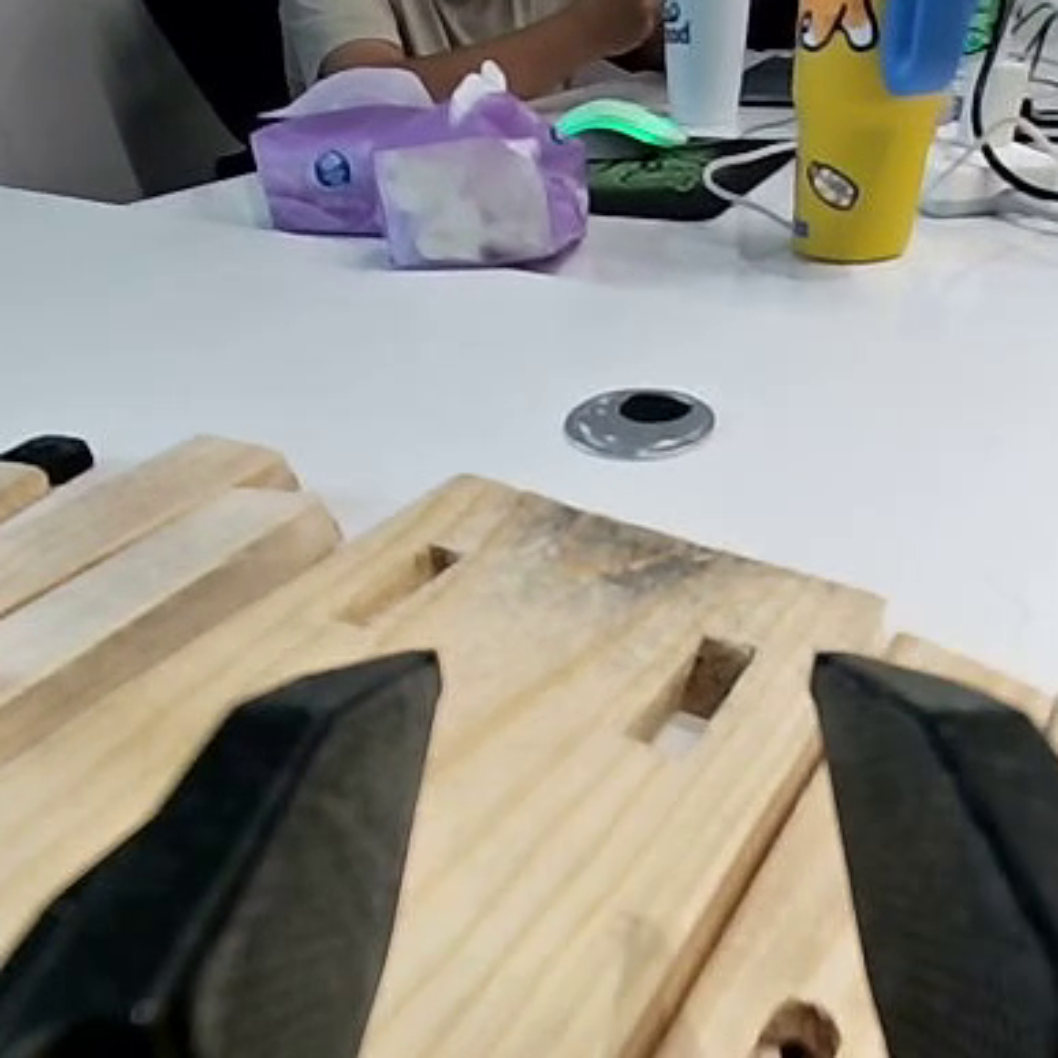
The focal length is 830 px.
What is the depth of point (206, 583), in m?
0.223
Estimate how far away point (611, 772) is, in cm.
16.1
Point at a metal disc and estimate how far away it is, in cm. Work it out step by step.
Location: (624, 425)
Endpoints: (564, 425), (712, 425)
Apparent size = 712 - 564 = 148 px
Actual size ≈ 5.7 cm
Distance = focal length · actual size / apparent size = 830 · 5.7 / 148 = 32.0 cm
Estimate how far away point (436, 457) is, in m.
0.308
